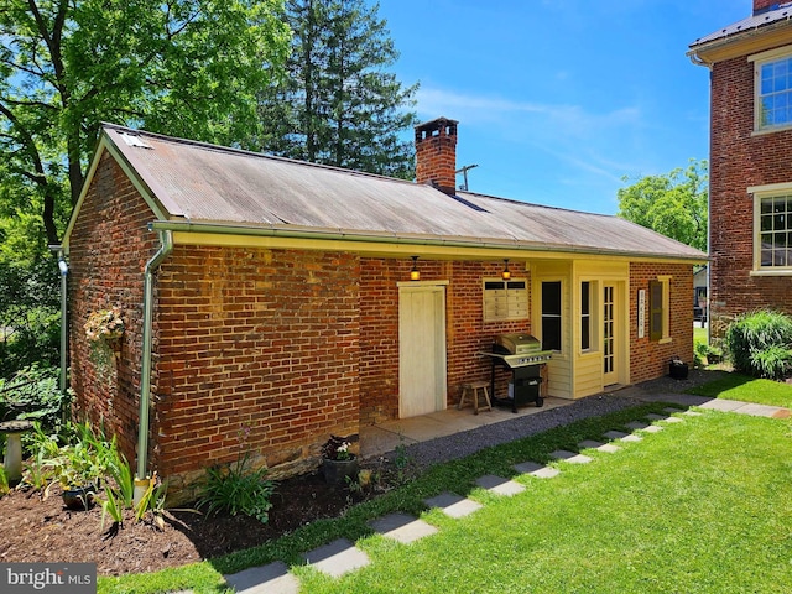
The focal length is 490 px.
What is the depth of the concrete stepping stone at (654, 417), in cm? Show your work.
Endpoints: (646, 415), (666, 419)
Physical span ~ 31.7 cm
Apparent span = sqrt((666 - 646)**2 + (419 - 415)**2) = 20 px
Distance = focal length * physical span / apparent span = 490 * 31.7 / 20 = 776.6 cm
